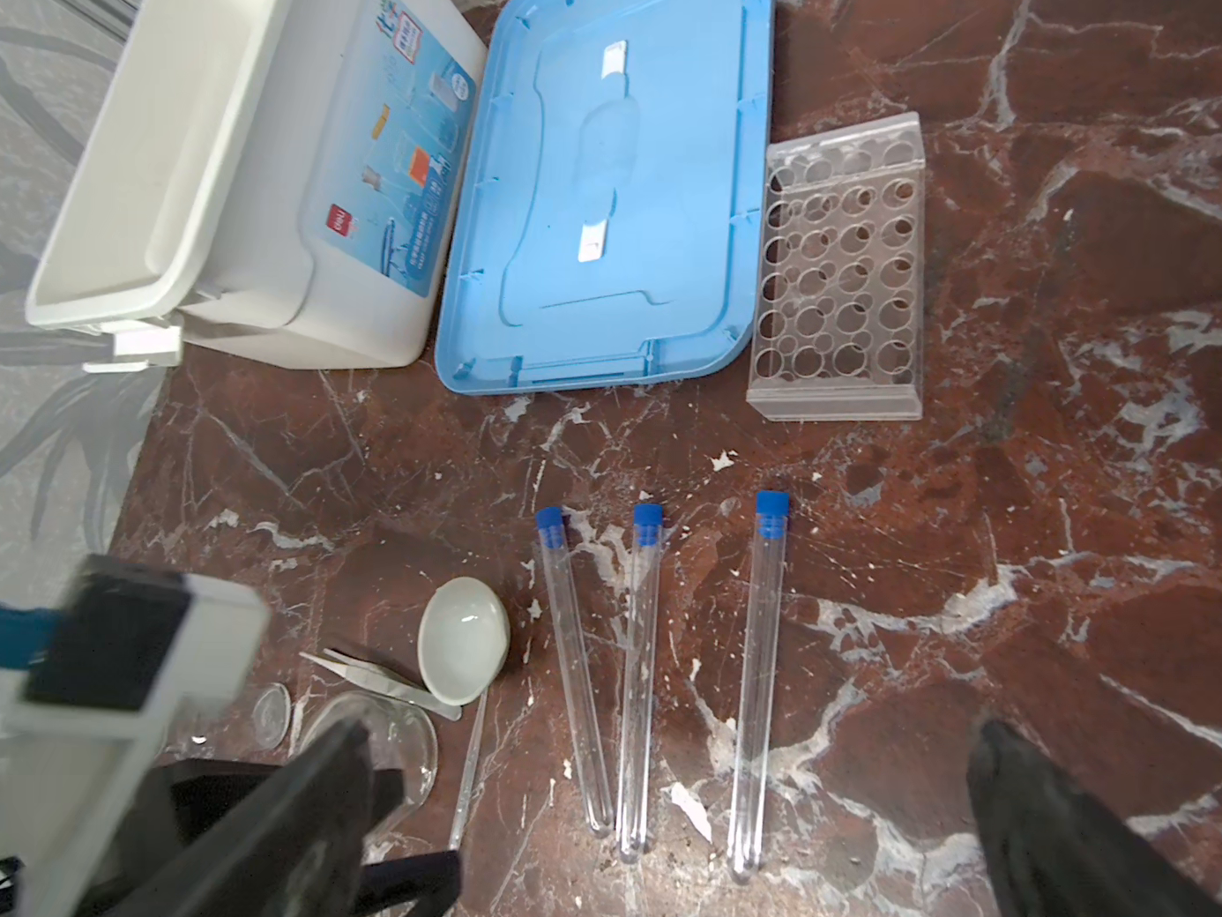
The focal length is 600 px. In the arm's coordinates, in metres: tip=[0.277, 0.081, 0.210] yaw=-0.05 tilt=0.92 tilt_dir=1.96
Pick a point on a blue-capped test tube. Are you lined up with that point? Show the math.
Blue-capped test tube: at (774, 502)
Where the gripper would land, going straight down: (877, 669)
Error right in the picture: about -0.039 m
Error up in the picture: about 0.071 m
Picture right, in the arm's axes = (cos(yaw), sin(yaw)) = (cos(-0.05), sin(-0.05)) = (0.999, -0.050)
Picture up, in the arm's axes = (-sin(yaw), cos(yaw)) = (0.050, 0.999)
Move = error right * picture right + error up * picture up = -0.039 * (0.999, -0.050) + 0.071 * (0.050, 0.999) = (-0.035, 0.073) m
Target = tip + move = (0.277, 0.081) + (-0.035, 0.073) = (0.242, 0.154) m
Distance to move = sqrt((-0.035)^2 + 0.073^2) = 0.081 m
Lined up (within 0.02 m)? 0.081 >= 0.02, so no
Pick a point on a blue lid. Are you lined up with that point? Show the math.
Blue lid: at (604, 263)
Where the gripper would land, going straight down: (877, 669)
Error right in the picture: about -0.145 m
Error up in the picture: about 0.230 m
Picture right, in the arm's axes = (cos(yaw), sin(yaw)) = (cos(-0.05), sin(-0.05)) = (0.999, -0.050)
Picture up, in the arm's axes = (-sin(yaw), cos(yaw)) = (0.050, 0.999)
Move = error right * picture right + error up * picture up = -0.145 * (0.999, -0.050) + 0.230 * (0.050, 0.999) = (-0.133, 0.237) m
Target = tip + move = (0.277, 0.081) + (-0.133, 0.237) = (0.144, 0.318) m
Distance to move = sqrt((-0.133)^2 + 0.237^2) = 0.272 m
Lined up (within 0.02 m)? 0.272 >= 0.02, so no
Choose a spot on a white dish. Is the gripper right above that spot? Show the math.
White dish: at (463, 627)
Where the gripper would land, going straight down: (877, 669)
Error right in the picture: about -0.235 m
Error up in the picture: about 0.018 m
Picture right, in the arm's axes = (cos(yaw), sin(yaw)) = (cos(-0.05), sin(-0.05)) = (0.999, -0.050)
Picture up, in the arm's axes = (-sin(yaw), cos(yaw)) = (0.050, 0.999)
Move = error right * picture right + error up * picture up = -0.235 * (0.999, -0.050) + 0.018 * (0.050, 0.999) = (-0.234, 0.030) m
Target = tip + move = (0.277, 0.081) + (-0.234, 0.030) = (0.043, 0.111) m
Distance to move = sqrt((-0.234)^2 + 0.030^2) = 0.236 m
Lined up (within 0.02 m)? 0.236 >= 0.02, so no
